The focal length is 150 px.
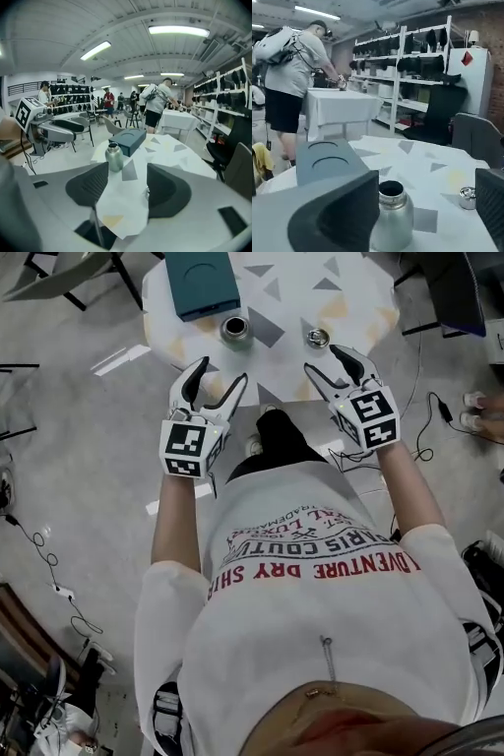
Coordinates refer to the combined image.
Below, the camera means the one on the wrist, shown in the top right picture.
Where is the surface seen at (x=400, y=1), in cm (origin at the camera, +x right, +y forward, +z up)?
(27.9, 244.4, 251.4)

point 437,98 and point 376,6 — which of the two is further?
point 376,6

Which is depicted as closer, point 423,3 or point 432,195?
point 432,195

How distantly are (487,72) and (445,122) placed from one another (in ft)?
2.90

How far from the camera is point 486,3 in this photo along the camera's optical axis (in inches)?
61.48

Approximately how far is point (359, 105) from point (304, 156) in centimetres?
115.8

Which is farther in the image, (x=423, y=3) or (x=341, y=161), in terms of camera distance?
(x=423, y=3)

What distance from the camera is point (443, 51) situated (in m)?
1.86

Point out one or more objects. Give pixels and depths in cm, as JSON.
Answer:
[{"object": "cup", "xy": [391, 216], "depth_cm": 21.3}]

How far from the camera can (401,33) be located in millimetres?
2434

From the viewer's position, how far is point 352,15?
4.19 meters

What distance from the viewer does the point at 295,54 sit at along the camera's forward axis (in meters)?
1.34

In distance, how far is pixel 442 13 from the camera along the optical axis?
232.2 cm

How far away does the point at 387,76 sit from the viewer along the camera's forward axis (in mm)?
2885

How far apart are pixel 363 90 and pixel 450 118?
2486 millimetres

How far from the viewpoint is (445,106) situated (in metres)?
1.76

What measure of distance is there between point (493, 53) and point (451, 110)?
1.29 m

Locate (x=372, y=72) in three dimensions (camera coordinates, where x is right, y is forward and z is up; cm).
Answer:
(-16.4, 334.6, 119.2)
